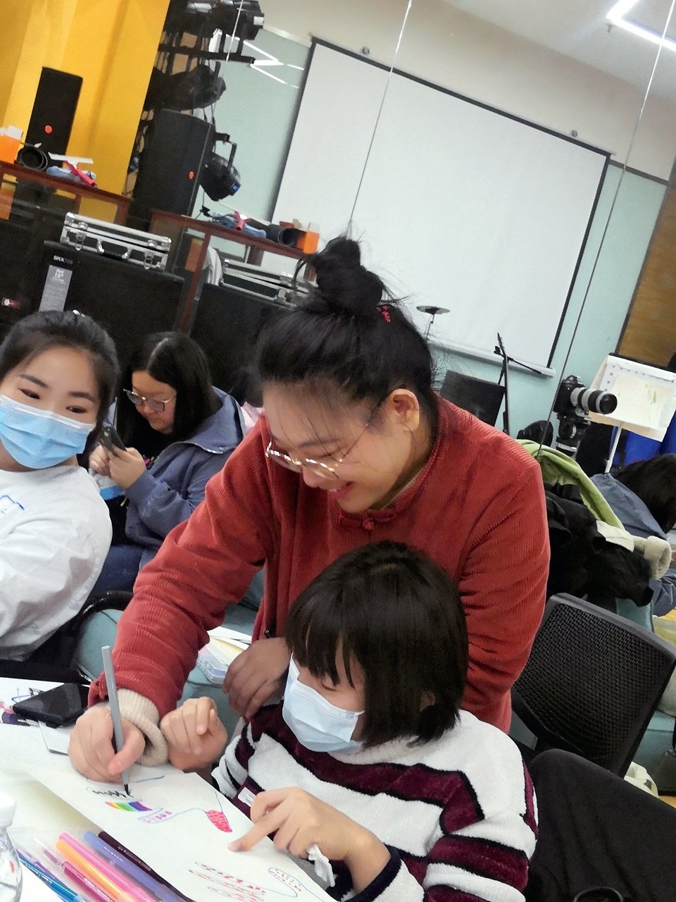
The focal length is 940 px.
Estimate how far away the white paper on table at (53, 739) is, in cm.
110.8
